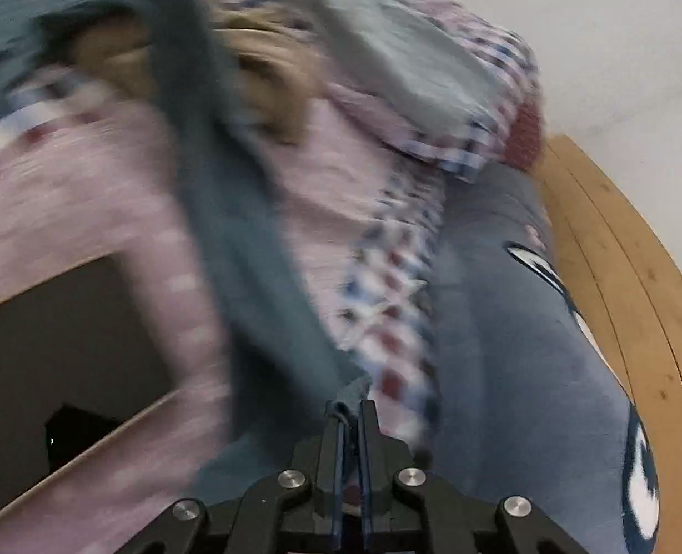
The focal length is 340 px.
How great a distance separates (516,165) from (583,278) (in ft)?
1.158

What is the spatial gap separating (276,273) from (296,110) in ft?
0.665

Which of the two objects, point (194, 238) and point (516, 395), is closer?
point (194, 238)

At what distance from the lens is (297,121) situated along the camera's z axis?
31.3 cm

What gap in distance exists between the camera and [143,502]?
4.00 inches

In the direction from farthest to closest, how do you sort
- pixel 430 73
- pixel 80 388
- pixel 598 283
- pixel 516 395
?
pixel 598 283 > pixel 430 73 > pixel 516 395 > pixel 80 388

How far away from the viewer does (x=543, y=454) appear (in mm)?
175

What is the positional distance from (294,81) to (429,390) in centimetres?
30.8

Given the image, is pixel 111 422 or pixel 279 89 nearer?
pixel 111 422

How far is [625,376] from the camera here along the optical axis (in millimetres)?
414

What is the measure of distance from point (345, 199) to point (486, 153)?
0.343 metres

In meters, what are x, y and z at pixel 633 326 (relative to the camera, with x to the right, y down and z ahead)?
(0.541, 0.068, 0.455)

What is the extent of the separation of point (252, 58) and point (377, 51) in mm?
315

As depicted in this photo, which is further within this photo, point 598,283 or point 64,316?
point 598,283

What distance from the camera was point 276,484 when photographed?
0.230 ft

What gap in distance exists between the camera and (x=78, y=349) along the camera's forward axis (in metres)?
0.110

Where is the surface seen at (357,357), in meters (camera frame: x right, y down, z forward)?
(0.011, 0.056, 0.232)

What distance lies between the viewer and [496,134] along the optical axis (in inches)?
20.99

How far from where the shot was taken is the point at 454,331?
1.024 ft

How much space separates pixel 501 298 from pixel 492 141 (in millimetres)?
353

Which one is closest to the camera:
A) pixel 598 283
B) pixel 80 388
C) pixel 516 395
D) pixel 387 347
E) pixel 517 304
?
pixel 80 388

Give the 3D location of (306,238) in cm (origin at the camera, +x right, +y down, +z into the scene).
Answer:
(-3.0, -3.4, 29.6)

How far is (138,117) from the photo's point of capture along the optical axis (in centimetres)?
19.6
